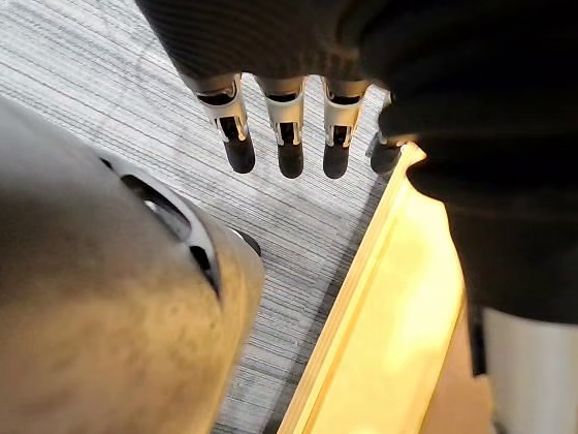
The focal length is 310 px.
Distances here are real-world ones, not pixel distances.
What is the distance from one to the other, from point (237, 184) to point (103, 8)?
0.341m

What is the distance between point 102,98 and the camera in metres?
0.509

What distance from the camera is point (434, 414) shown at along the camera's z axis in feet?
1.190

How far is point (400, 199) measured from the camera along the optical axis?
39.8cm

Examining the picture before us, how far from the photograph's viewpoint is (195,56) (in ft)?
0.290

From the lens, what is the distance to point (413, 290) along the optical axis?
15.17 inches

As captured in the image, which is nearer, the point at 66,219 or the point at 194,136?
the point at 66,219

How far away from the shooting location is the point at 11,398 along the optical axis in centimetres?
5.0

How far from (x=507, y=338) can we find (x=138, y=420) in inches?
3.03

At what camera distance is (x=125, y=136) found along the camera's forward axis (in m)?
0.512

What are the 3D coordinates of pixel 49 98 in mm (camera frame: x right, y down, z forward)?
(-355, -175, 491)

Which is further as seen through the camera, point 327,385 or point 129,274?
point 327,385

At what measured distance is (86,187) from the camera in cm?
7.2

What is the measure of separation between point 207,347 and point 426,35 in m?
0.088

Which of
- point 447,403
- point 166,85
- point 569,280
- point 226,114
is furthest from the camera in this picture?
point 166,85

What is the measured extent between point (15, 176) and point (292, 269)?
50.6 cm

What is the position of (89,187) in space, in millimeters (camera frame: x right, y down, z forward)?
(-44, -7, 73)

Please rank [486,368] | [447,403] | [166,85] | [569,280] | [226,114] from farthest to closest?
[166,85]
[447,403]
[226,114]
[486,368]
[569,280]

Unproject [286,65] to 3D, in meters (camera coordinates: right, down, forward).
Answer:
(0.000, -0.041, 0.086)

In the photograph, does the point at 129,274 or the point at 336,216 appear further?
the point at 336,216

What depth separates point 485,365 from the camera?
0.222 feet

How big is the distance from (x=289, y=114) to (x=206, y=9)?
79 mm

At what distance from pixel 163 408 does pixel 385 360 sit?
1.165 feet
